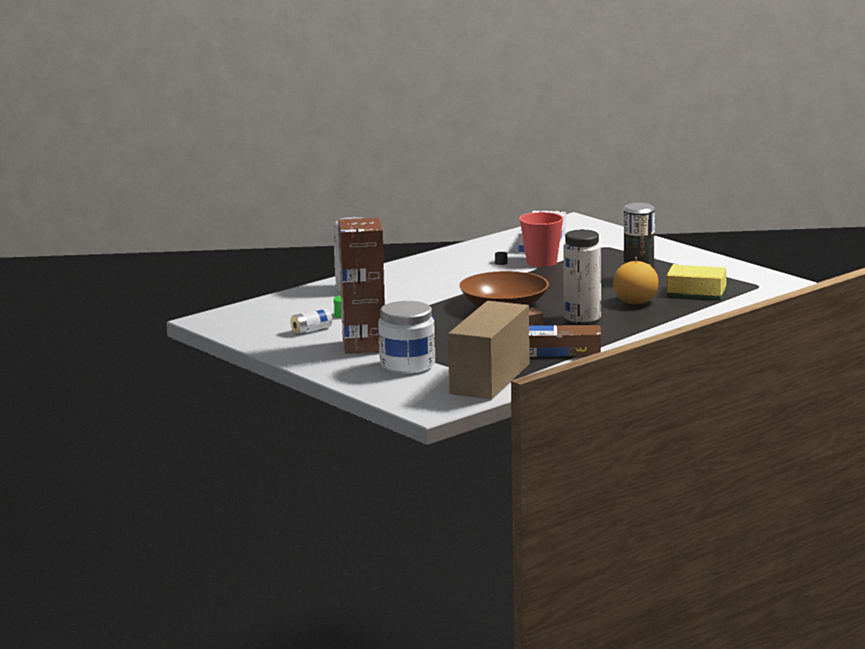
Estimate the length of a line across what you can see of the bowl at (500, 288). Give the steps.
Actual size ≈ 14.5 cm
Endpoints: (460, 289), (547, 288)
Apparent size = √((547 - 460)² + (289 - 288)²) = 87 px
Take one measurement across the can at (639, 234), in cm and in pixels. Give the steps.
Actual size ≈ 9.8 cm
Endpoints: (639, 203), (639, 260)
Apparent size = 260 - 203 = 57 px
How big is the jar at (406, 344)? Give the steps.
Actual size ≈ 11.2 cm
Endpoints: (405, 301), (407, 372)
Apparent size = √((407 - 405)² + (372 - 301)²) = 71 px
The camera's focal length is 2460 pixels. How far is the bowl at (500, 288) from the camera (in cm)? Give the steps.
Depth = focal length × actual size / apparent size = 2460 × 14.5 / 87 = 410.0 cm
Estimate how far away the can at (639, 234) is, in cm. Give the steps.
Depth = focal length × actual size / apparent size = 2460 × 9.8 / 57 = 422.9 cm
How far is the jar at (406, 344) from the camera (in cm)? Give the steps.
Depth = focal length × actual size / apparent size = 2460 × 11.2 / 71 = 388.1 cm
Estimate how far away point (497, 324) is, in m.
3.728
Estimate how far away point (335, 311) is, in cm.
408.4
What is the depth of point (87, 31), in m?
7.477
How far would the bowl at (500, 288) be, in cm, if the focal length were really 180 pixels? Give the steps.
Depth = focal length × actual size / apparent size = 180 × 14.5 / 87 = 30.0 cm
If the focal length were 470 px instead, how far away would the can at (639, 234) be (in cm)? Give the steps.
Depth = focal length × actual size / apparent size = 470 × 9.8 / 57 = 80.8 cm
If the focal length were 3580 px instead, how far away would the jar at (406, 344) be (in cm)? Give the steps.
Depth = focal length × actual size / apparent size = 3580 × 11.2 / 71 = 564.7 cm
